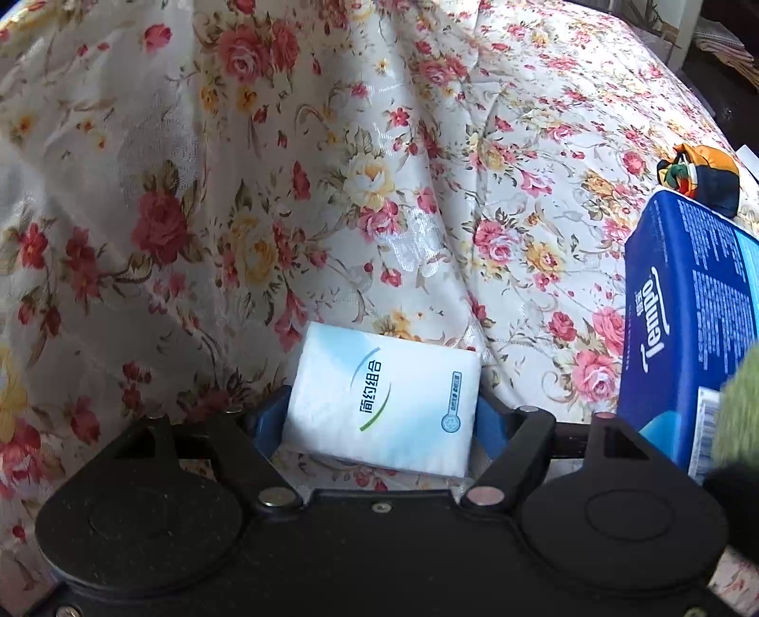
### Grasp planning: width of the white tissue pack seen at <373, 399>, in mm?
Roughly 43 millimeters.

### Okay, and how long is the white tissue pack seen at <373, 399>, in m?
It measures roughly 0.061 meters.

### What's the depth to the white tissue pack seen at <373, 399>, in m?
Its depth is about 0.112 meters.

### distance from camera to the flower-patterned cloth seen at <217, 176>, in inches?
Approximately 4.3 inches.

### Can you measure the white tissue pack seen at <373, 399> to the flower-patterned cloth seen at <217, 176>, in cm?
About 9.3 centimeters.

